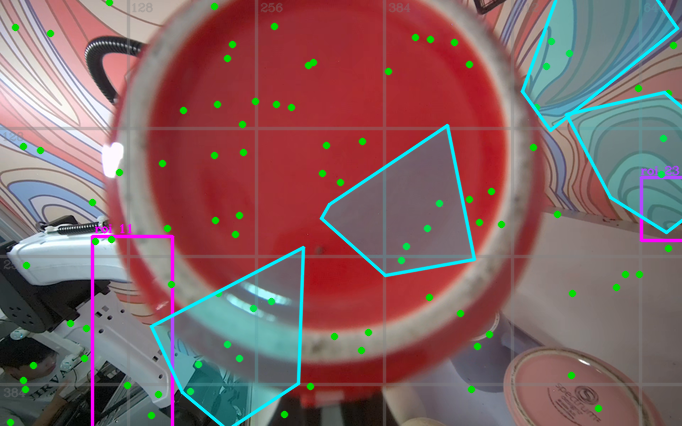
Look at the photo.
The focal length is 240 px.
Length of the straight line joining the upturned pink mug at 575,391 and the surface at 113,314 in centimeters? 53.6 centimetres
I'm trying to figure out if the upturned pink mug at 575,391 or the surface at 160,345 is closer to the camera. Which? the upturned pink mug at 575,391
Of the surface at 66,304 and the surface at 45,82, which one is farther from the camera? the surface at 45,82
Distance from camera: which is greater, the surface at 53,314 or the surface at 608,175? the surface at 608,175
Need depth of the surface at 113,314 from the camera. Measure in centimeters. 35.2 centimetres
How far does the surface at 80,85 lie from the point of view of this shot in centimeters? 54.6 centimetres
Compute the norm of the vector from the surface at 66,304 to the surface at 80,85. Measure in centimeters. 50.5 centimetres
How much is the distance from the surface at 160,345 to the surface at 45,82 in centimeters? 61.5 centimetres
